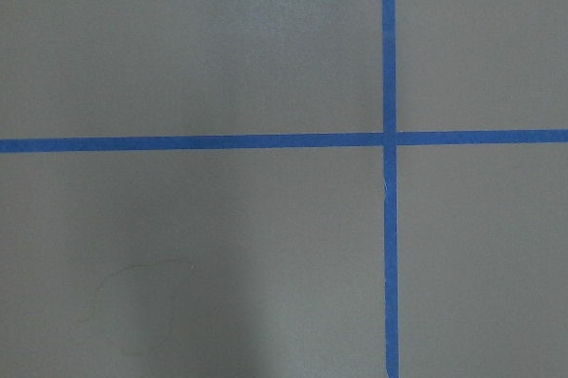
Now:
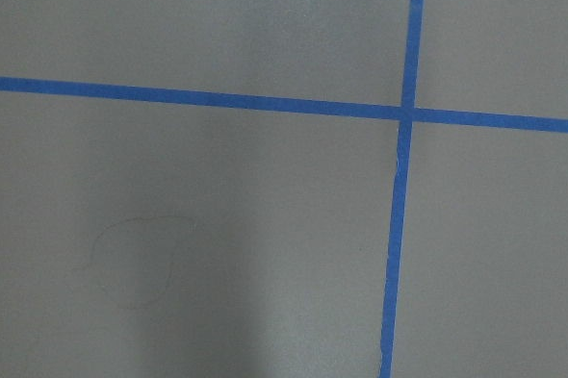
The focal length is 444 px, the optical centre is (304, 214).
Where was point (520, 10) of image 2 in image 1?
[491, 26]
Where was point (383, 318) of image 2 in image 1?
[386, 341]
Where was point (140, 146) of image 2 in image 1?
[130, 195]
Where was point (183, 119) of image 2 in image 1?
[171, 165]
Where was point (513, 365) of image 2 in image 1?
[519, 374]
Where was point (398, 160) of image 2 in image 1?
[385, 184]
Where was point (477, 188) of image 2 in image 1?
[466, 204]
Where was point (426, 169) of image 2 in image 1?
[415, 191]
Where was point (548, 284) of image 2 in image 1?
[545, 292]
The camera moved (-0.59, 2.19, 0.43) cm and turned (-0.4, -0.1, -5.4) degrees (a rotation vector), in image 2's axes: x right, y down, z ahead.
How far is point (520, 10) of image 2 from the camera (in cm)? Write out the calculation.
Match in image 1: (491, 26)
Lens distortion: small
With the camera's turn undone = (491, 26) rotated by (0.4, 0.1, 5.4) degrees = (510, 41)
Shift in y = 41 - 10 = 31 px
Pixels from centre = 41 - 214 = -173 px
Depth = (focal length * move down - pixels from centre * move ahead) / shift = (444 * 2.19 - (-173) * 0.43) / 31 = (972.36 - (-74.39)) / 31 = 1046.75 / 31 = 33.8 cm
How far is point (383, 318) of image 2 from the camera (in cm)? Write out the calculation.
Match in image 1: (386, 341)
Lens distortion: small
With the camera's turn undone = (386, 341) rotated by (0.4, 0.1, 5.4) degrees = (374, 345)
Shift in y = 345 - 318 = 27 px
Pixels from centre = 345 - 214 = 131 px
Depth = (focal length * move down - pixels from centre * move ahead) / shift = (444 * 2.19 - 131 * 0.43) / 27 = (972.36 - 56.33) / 27 = 916.03 / 27 = 33.9 cm
